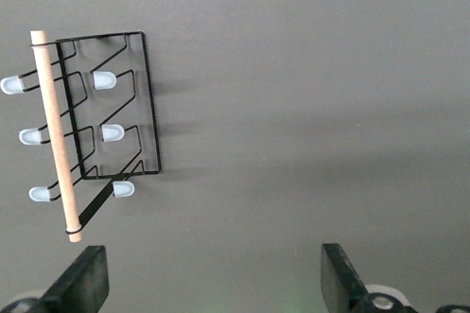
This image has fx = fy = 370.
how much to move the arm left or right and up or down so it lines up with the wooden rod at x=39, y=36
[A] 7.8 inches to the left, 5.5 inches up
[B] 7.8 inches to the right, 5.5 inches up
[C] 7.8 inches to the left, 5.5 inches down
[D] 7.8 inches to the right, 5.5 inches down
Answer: [A] 7.8 inches to the left, 5.5 inches up
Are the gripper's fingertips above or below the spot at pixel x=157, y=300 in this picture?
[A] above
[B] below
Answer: [A] above
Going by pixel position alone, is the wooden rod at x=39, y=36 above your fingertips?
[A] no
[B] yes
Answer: [B] yes
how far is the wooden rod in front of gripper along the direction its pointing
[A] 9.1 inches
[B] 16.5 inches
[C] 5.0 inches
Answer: [A] 9.1 inches
